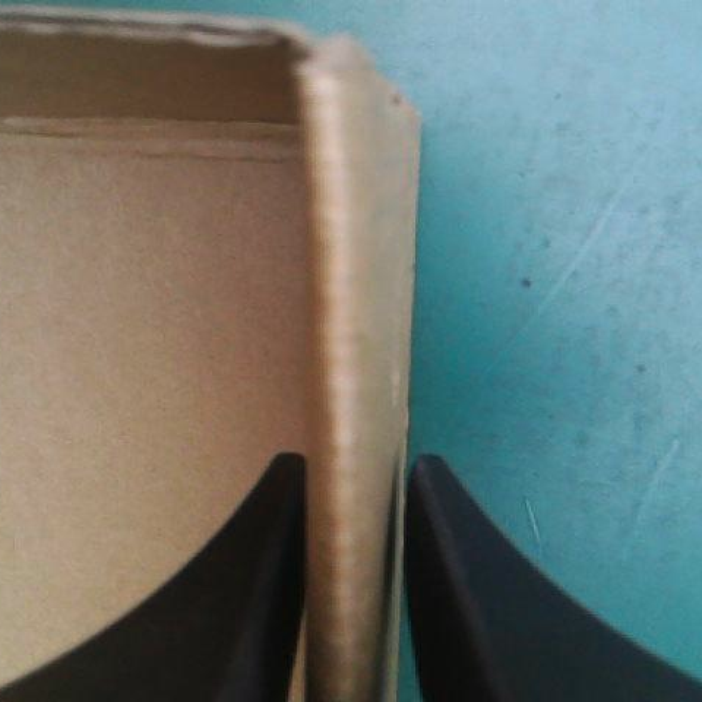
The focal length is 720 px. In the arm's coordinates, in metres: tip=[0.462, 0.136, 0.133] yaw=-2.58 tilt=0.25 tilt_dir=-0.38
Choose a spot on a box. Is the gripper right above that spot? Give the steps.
Box: at (149, 223)
Spot straight below the gripper: (358, 506)
Offset right in the image ~ -0.057 m
Offset up in the image ~ 0.045 m
Image right, in the arm's axes = (cos(yaw), sin(yaw)) = (cos(-2.58), sin(-2.58)) = (-0.846, -0.533)
Image up, in the arm's axes = (-sin(yaw), cos(yaw)) = (0.533, -0.846)
Move = offset right * image right + offset up * image up = -0.057 * (-0.846, -0.533) + 0.045 * (0.533, -0.846) = (0.072, -0.008) m
Goal = tip + move = (0.462, 0.136) + (0.072, -0.008) = (0.534, 0.128) m
Length of the move = sqrt(0.072**2 + (-0.008)**2) = 0.072 m
Lined up (within 0.02 m)? 0.072 >= 0.02, so no
